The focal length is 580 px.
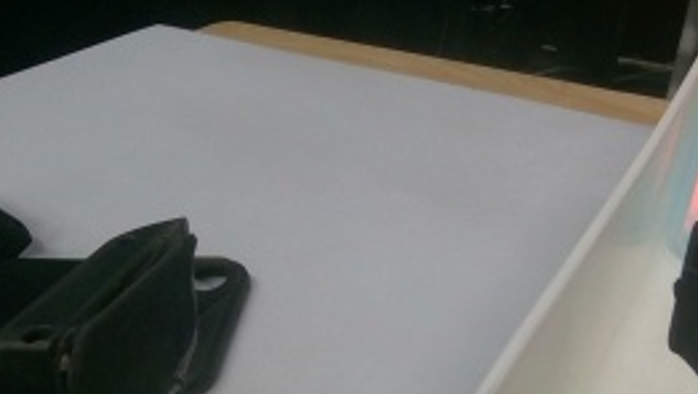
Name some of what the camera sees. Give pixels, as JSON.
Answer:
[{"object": "long white plastic tray", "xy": [555, 355]}]

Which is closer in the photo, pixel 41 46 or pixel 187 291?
pixel 187 291

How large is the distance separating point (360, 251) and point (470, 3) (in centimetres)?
152.5

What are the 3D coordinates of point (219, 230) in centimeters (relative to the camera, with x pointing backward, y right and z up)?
(-32.1, -7.0, -1.8)

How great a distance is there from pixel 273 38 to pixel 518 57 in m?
1.582

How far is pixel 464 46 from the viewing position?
5.586 ft

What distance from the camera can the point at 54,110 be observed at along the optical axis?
1.583 feet

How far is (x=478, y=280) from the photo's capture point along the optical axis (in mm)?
268

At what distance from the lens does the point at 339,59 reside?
585 millimetres

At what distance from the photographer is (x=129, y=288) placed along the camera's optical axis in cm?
7.4

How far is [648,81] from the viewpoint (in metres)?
1.851

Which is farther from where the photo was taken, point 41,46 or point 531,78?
point 41,46

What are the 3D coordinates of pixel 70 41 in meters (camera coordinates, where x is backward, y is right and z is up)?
(-1.207, -0.562, 0.315)

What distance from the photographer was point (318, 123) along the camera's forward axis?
426 mm

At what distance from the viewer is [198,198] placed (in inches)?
13.81

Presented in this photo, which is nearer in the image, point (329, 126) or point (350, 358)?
point (350, 358)

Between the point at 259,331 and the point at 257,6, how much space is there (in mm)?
1533

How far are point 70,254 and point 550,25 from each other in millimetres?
1994
